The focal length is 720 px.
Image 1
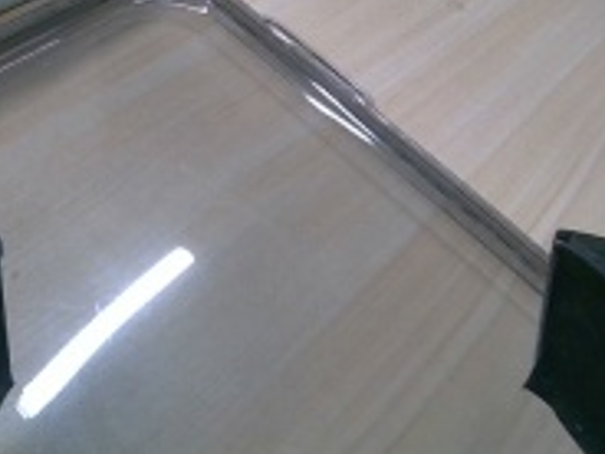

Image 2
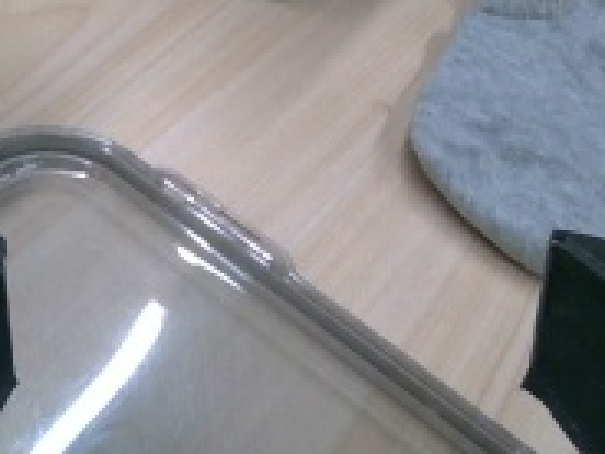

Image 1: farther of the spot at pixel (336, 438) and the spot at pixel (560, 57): The spot at pixel (560, 57).
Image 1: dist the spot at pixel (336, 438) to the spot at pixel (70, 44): 4.6 in.
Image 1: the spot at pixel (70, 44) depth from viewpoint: 7.1 in.
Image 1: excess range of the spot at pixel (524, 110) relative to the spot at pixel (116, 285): 3.1 in.
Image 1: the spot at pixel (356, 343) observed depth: 6.4 in.
